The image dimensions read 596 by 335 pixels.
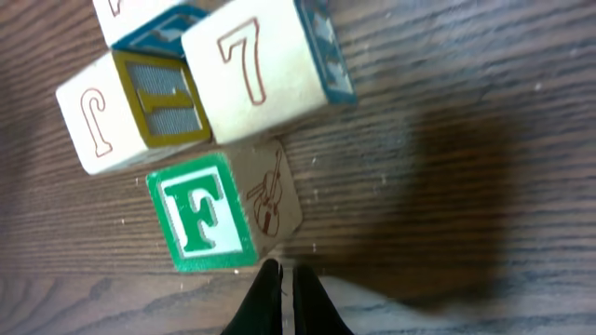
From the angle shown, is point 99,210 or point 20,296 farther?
point 20,296

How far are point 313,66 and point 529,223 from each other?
0.068 meters

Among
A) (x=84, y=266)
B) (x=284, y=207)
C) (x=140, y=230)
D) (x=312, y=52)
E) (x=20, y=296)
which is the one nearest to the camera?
(x=312, y=52)

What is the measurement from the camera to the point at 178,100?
101 mm

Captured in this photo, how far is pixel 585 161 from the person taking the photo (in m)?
0.070

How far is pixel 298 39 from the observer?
61mm

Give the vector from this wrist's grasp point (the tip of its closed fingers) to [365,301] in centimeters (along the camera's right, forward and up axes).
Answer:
(2.3, 0.5, -1.0)

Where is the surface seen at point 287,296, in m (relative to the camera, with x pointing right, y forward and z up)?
(-0.003, 0.111, -0.048)

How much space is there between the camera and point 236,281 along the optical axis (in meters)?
0.120

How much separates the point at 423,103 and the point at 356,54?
0.023 meters

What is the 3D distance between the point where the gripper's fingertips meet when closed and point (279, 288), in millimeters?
18

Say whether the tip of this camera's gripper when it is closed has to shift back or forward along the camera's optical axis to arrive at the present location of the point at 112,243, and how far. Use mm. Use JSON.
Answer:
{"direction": "forward", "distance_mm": 54}

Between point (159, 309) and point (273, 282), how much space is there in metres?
0.096

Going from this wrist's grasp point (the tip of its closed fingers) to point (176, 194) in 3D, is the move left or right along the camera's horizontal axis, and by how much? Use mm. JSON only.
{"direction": "left", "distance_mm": 32}

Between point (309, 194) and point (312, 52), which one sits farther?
point (309, 194)

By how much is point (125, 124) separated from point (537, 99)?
107 millimetres

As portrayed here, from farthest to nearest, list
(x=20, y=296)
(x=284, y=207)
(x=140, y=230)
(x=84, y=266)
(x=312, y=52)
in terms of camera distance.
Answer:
1. (x=20, y=296)
2. (x=84, y=266)
3. (x=140, y=230)
4. (x=284, y=207)
5. (x=312, y=52)

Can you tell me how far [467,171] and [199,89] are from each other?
0.238 feet

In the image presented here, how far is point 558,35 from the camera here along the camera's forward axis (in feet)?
0.223

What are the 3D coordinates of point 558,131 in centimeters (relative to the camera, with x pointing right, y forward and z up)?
(6.3, 7.1, 0.8)

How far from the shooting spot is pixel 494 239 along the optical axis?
0.266 feet

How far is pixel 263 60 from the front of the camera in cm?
6.5

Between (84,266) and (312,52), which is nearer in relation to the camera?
(312,52)

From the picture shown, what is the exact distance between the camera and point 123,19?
79mm

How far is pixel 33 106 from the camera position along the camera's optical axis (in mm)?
154

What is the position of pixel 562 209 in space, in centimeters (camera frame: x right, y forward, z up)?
(6.6, 7.4, -1.1)

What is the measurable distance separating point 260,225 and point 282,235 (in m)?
0.011
